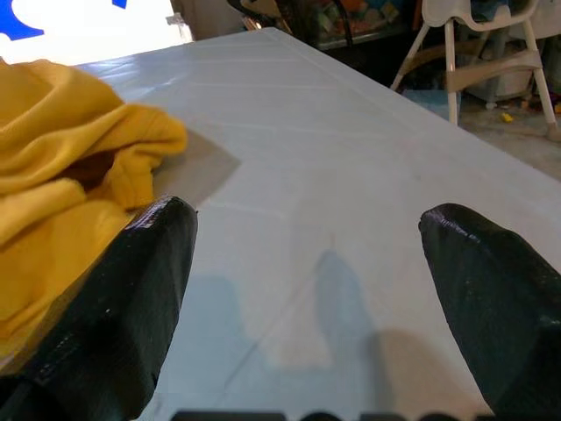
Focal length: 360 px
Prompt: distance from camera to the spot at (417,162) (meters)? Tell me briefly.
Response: Maybe 0.232 metres.

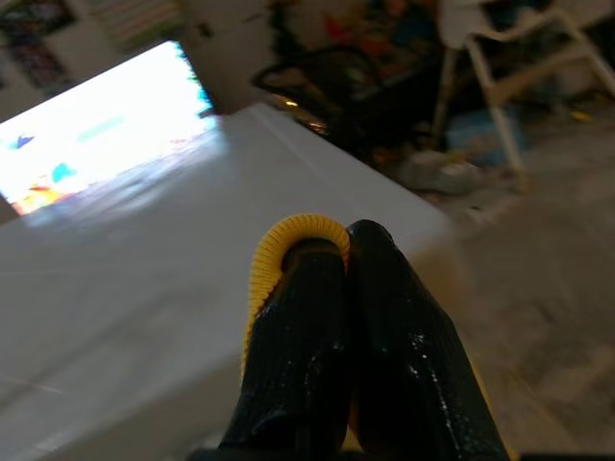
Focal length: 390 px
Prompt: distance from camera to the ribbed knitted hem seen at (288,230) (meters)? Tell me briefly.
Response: Maybe 0.082 metres.

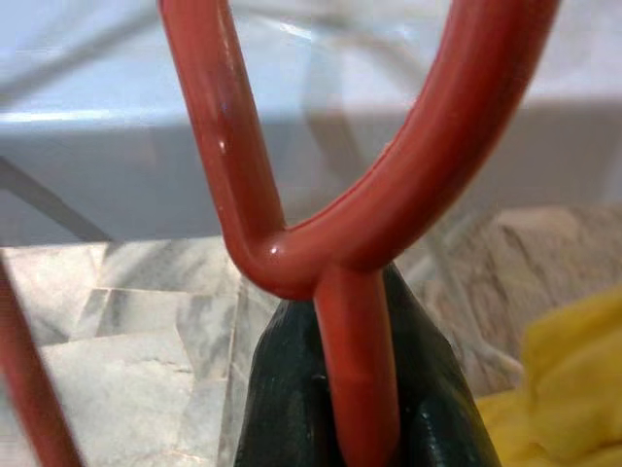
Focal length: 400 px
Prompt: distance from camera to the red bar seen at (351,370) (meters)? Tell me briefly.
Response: Maybe 0.055 metres.

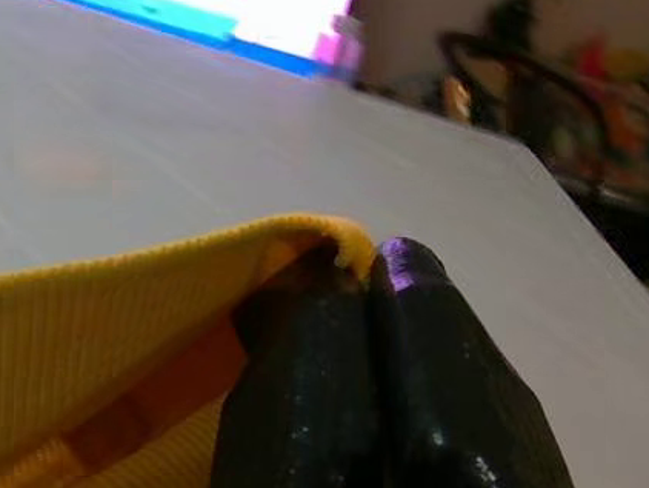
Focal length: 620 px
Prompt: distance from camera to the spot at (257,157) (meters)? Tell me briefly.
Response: Maybe 0.438 metres.

